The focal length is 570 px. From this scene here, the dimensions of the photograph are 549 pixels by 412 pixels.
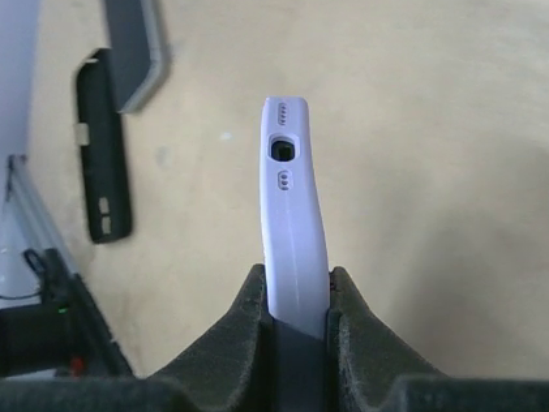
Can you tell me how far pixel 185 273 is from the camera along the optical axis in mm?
375

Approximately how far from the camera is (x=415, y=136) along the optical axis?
0.214 metres

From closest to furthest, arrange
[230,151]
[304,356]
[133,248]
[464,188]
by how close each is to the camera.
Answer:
[304,356] → [464,188] → [230,151] → [133,248]

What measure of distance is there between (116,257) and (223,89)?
211mm

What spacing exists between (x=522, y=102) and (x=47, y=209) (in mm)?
566

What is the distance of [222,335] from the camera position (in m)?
0.096

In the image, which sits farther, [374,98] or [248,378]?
[374,98]

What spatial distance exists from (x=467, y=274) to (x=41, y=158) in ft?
1.838

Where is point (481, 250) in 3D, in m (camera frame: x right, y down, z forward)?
(0.072, 0.016, 0.192)

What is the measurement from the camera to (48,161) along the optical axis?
2.033 feet

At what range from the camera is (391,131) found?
223 millimetres

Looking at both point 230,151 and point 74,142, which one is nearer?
point 230,151

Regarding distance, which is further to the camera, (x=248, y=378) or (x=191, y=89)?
(x=191, y=89)

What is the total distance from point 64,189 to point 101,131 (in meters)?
0.141

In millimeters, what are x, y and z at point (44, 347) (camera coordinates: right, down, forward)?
(-199, 123, 499)

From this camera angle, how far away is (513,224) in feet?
0.595

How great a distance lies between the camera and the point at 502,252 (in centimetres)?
18.5

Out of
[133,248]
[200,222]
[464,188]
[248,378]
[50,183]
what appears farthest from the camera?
[50,183]

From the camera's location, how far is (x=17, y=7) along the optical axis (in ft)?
2.092

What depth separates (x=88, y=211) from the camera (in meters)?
0.493

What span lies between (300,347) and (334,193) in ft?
0.521

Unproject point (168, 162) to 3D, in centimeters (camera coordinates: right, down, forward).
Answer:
(-7.0, -2.9, 38.6)

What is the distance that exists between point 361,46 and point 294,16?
0.164 feet
